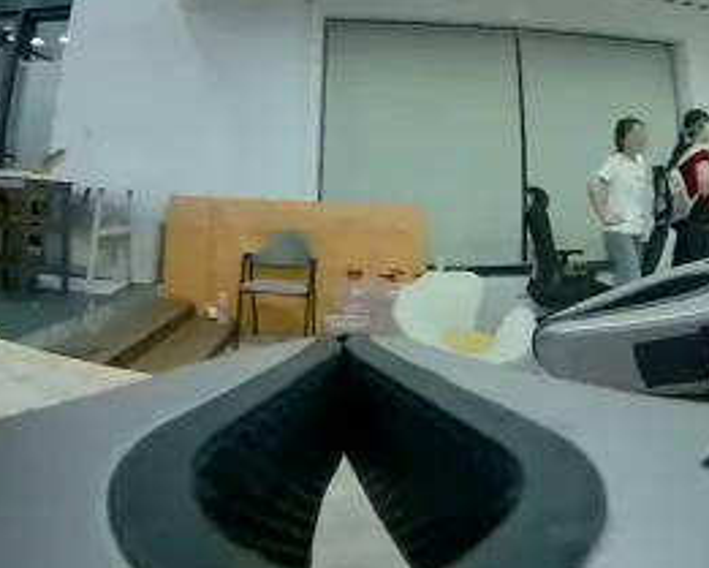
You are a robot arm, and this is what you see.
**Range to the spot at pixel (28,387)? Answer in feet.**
1.7 ft

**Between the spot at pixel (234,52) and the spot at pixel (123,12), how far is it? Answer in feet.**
3.8 ft

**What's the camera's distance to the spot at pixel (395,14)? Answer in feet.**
9.2 ft

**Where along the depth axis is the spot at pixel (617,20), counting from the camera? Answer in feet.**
9.1 ft

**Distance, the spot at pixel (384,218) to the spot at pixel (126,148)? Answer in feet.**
7.1 ft

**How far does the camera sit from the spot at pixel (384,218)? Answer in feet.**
10.0 ft

